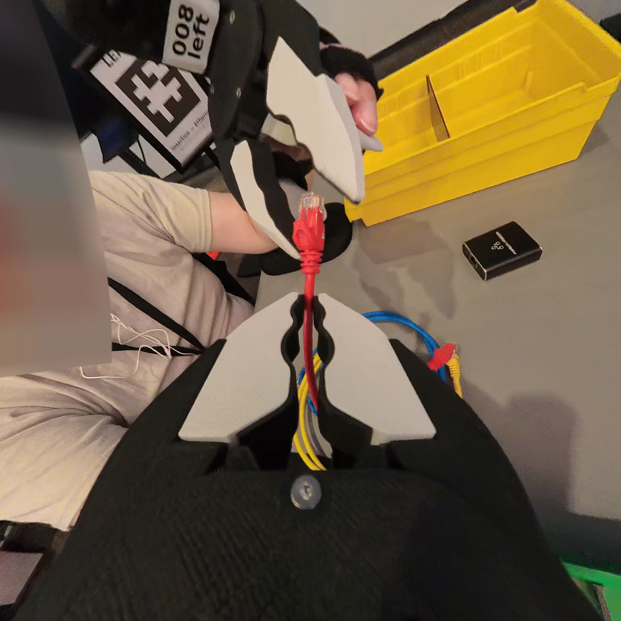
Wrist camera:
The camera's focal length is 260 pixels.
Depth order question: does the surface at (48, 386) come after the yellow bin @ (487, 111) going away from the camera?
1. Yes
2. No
2
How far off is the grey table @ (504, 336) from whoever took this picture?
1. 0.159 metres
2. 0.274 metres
2
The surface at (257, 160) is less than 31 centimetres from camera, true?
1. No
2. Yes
2
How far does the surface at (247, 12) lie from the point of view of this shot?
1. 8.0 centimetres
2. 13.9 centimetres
2
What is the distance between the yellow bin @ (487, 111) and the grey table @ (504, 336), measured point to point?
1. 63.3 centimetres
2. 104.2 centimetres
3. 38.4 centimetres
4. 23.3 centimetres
3
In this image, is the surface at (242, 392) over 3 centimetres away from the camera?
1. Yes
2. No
1
